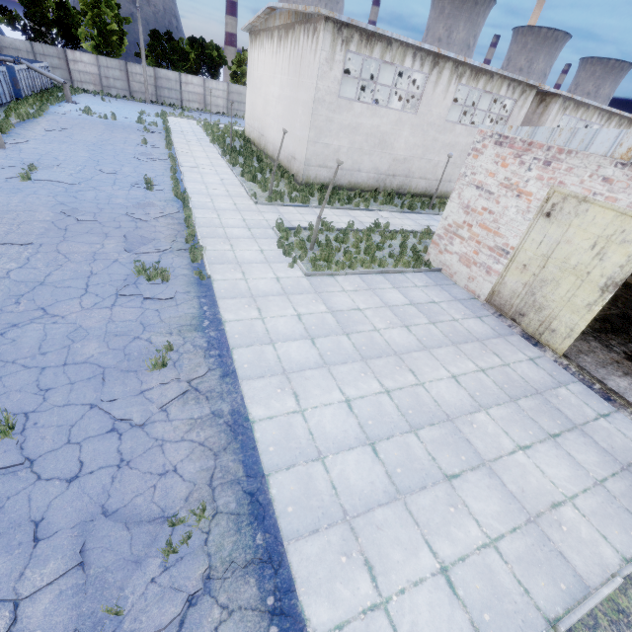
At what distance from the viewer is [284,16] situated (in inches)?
774

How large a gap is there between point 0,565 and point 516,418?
8.76m

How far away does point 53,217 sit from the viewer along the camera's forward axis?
34.9ft

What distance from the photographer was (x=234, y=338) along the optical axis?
745cm

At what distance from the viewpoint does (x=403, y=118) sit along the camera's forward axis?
64.3ft

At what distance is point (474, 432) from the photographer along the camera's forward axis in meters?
6.47

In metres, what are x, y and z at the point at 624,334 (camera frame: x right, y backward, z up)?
(10.86, -11.12, -0.64)

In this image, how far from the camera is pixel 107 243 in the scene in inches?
390

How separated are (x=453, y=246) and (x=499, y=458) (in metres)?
8.45

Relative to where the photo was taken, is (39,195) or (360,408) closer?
(360,408)

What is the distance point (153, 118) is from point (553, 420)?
3854 cm

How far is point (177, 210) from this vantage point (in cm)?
1285

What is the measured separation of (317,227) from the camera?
11.8 meters

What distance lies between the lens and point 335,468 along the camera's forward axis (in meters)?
5.30

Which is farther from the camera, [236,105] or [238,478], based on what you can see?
[236,105]

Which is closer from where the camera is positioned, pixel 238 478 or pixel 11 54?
pixel 238 478

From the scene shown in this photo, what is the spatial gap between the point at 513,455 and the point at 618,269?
5.57 meters

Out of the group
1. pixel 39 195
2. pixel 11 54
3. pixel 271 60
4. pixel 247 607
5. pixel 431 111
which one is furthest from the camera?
pixel 11 54

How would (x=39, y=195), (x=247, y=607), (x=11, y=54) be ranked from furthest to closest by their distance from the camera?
(x=11, y=54) > (x=39, y=195) > (x=247, y=607)

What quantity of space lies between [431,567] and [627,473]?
504 centimetres

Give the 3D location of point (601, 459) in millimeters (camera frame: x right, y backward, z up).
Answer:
(5873, -6492, -2952)

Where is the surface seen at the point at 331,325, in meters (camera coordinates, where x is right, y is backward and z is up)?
(0.41, -8.55, -0.25)

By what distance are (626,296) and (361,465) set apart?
1619 centimetres
